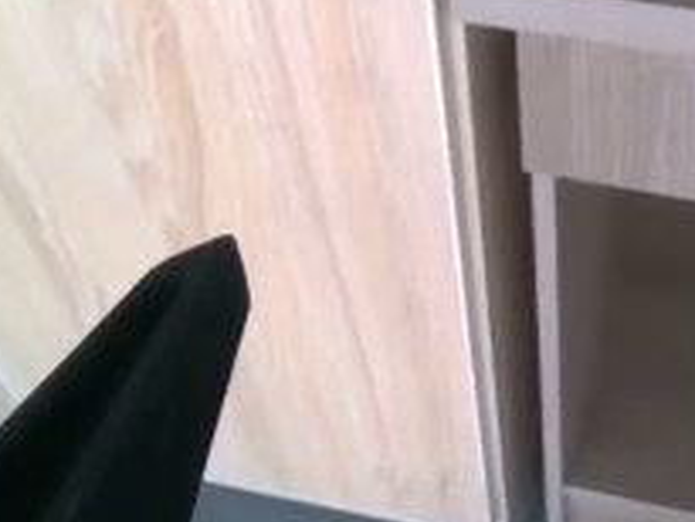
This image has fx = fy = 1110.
Prompt: Give me the direct distance from point 527,238 to point 550,25. (in mm) Format: JSON
Response: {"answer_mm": 264}

Prompt: Say whether point 557,486 sits closer to the lens than point 527,238 does. Format: JSON
Response: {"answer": false}

Prompt: distance camera point 255,459
(in mm) Format: JSON
Response: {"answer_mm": 1027}

Prompt: Point 86,269 and point 272,211: which of them is farther from the lens? Format: JSON
Response: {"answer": "point 86,269"}

Prompt: What distance is point 52,181 from the camera at? (in mm) Format: JSON
Response: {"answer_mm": 800}

Prompt: Depth reading at point 550,25? (in mm) Format: JSON
Response: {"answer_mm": 558}

